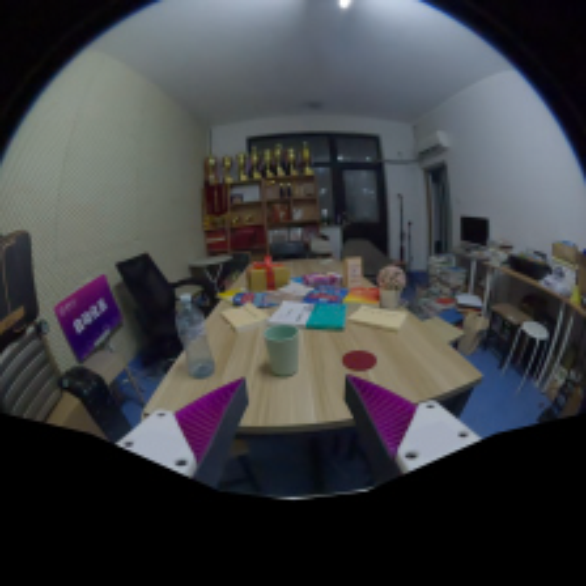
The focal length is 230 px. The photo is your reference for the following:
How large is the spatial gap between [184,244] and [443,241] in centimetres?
447.9

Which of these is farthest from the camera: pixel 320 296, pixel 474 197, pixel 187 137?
pixel 187 137

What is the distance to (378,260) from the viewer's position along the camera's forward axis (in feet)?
9.994

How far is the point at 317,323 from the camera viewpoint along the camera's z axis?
786 millimetres

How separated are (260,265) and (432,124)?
3.916 m

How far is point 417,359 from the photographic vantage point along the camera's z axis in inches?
21.27

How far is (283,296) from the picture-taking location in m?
1.067

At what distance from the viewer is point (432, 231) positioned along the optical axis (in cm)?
375.2

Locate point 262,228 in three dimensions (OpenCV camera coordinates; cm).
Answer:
(-50.7, -101.0, 356.1)

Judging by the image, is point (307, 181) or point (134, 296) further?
point (307, 181)

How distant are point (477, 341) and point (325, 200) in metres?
3.202

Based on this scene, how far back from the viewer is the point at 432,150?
110.72 inches

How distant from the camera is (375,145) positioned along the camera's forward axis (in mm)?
3408

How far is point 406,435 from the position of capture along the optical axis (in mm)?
72

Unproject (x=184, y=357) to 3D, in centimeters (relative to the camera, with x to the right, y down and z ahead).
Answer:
(-34.0, 20.2, 62.9)

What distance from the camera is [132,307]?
68.20 inches

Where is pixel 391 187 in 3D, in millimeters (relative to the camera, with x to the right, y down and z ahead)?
(1783, -1932, 3632)

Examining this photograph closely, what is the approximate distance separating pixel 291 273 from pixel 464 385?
54.07 inches

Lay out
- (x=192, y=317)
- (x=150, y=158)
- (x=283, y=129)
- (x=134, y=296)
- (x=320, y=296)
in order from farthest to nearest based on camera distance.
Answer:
(x=283, y=129) → (x=150, y=158) → (x=134, y=296) → (x=320, y=296) → (x=192, y=317)

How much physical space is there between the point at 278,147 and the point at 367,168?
1.626 metres

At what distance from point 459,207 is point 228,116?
3943mm

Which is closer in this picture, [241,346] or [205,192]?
[241,346]

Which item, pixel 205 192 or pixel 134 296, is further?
pixel 205 192
